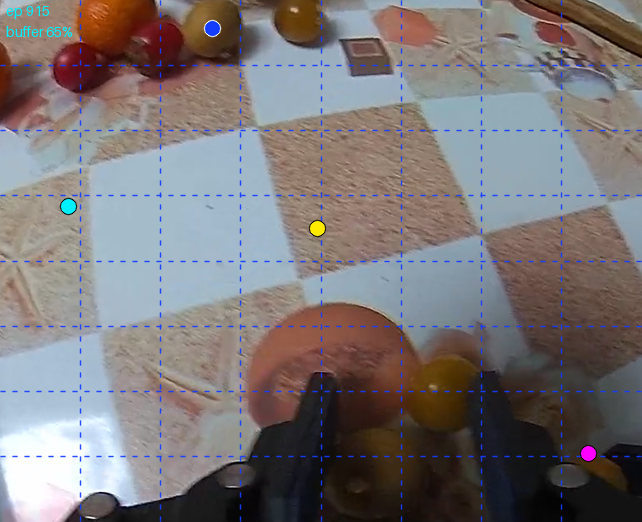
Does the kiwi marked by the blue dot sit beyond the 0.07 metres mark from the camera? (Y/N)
Y
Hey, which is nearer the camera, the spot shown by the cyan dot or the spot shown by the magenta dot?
spot shown by the magenta dot
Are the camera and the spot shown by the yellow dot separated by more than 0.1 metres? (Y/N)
Y
